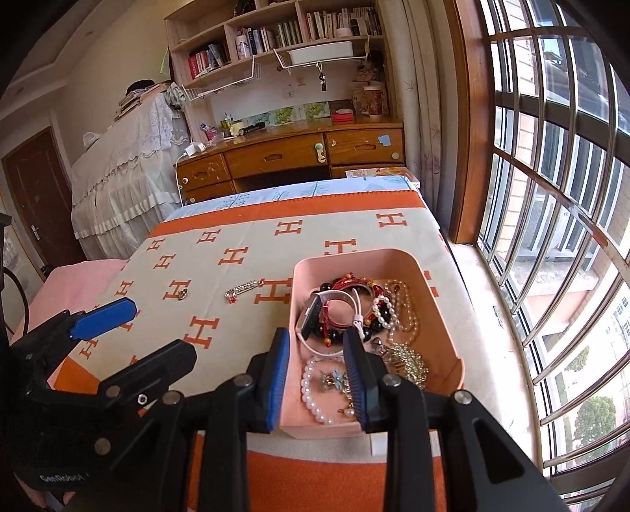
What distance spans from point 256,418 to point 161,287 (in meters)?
0.379

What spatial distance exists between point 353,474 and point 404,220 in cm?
35.7

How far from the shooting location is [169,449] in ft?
0.141

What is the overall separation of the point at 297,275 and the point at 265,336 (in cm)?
7.5

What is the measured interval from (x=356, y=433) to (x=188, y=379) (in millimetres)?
184

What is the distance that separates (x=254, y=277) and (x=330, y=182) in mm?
330

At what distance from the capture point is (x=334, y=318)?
0.809ft

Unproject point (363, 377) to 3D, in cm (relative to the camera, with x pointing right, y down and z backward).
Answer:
(1.7, 3.8, -8.0)

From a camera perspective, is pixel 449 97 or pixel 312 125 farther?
pixel 312 125

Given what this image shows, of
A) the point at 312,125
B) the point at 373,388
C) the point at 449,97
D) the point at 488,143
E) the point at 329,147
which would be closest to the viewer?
the point at 373,388

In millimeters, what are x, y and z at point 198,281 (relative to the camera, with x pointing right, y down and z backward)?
(-183, 15, -345)

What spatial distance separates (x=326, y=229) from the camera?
38.7 cm

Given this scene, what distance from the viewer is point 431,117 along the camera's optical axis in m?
0.724

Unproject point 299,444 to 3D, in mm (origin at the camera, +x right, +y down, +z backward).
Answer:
(-14, 141, -160)

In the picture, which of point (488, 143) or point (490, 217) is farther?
point (490, 217)

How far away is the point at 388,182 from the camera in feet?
1.638

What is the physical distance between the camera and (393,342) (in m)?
0.214

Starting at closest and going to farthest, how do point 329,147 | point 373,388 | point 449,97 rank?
point 373,388 → point 449,97 → point 329,147

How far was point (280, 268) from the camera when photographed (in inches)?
13.14

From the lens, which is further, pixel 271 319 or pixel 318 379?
pixel 271 319

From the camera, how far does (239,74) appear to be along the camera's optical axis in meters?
1.085

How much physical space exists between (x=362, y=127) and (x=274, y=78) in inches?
31.92

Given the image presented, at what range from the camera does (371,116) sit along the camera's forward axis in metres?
0.995
